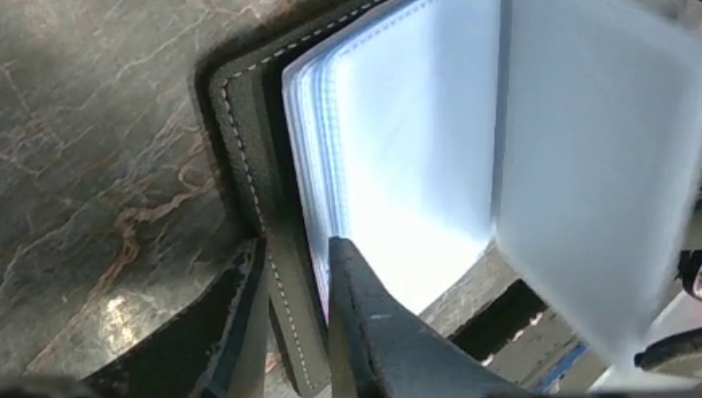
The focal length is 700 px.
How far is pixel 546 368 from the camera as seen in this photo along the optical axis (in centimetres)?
34.4

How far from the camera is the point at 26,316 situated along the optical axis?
0.117 metres

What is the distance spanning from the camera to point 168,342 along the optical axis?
0.294 feet

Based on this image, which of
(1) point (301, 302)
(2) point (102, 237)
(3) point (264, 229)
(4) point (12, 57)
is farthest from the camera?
(1) point (301, 302)

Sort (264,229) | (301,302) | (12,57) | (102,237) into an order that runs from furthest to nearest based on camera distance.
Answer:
1. (301,302)
2. (264,229)
3. (102,237)
4. (12,57)

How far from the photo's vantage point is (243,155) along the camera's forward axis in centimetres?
13.0

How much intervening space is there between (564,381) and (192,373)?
319 mm

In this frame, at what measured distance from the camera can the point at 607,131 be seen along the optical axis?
0.148 m

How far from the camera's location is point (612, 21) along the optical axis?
5.28 inches

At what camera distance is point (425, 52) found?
0.474 feet

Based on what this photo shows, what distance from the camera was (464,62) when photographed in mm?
156

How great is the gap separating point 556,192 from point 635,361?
4.2 cm

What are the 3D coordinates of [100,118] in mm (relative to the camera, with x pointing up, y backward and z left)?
(13, -109, 40)

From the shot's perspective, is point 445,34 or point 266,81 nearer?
point 266,81

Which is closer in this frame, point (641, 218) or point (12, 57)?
point (12, 57)

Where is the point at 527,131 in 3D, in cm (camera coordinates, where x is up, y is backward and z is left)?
(1.7, -17.2, -4.3)

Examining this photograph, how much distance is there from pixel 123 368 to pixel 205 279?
6.4 cm

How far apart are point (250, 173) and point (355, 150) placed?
24 mm

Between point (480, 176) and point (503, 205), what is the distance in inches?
0.60

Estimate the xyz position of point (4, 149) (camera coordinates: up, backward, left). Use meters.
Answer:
(0.007, -0.100, 0.052)

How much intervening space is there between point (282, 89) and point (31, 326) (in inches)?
2.39

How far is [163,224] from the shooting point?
0.424 ft

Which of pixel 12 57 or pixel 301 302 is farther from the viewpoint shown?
pixel 301 302
